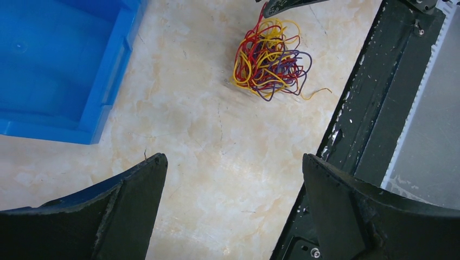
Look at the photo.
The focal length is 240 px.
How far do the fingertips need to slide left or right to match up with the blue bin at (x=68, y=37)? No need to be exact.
left: 8 inches
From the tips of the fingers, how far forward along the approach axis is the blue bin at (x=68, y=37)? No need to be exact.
7 inches
